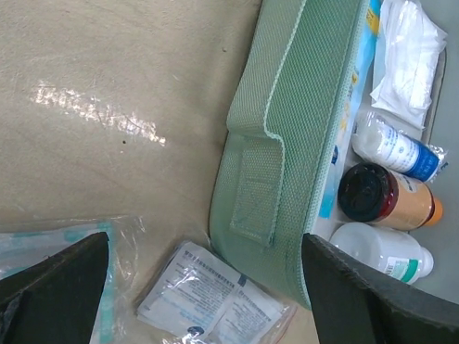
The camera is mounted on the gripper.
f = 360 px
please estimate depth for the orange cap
30.3 cm

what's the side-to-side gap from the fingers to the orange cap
19.1 cm right

